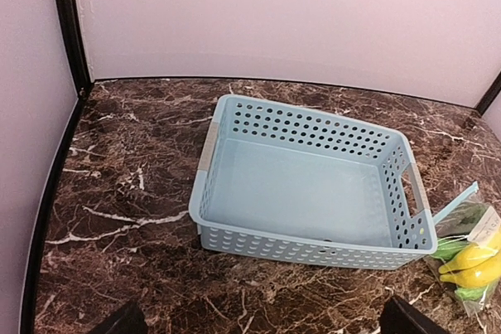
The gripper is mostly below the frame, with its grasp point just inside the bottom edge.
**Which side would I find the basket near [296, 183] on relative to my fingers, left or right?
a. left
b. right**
b

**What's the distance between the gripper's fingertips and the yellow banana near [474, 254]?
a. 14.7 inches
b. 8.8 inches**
a

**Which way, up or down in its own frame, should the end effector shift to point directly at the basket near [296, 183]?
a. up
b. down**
b

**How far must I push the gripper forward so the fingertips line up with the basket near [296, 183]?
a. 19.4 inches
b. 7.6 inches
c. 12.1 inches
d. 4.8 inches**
c

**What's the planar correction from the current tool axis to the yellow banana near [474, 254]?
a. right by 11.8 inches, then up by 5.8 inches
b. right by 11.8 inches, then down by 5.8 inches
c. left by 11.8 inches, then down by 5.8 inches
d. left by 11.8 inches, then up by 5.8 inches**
b

